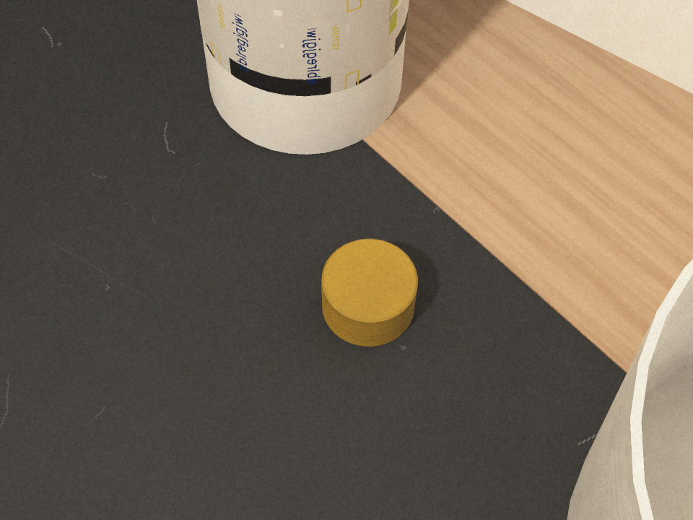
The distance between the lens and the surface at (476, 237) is 46 cm.
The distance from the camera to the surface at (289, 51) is 42 cm.
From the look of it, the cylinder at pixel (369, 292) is 42 cm from the camera.
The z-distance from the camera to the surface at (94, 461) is 41 cm.
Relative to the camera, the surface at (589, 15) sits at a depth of 50 cm.
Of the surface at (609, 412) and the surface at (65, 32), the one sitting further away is the surface at (65, 32).
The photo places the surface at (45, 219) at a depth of 46 cm.
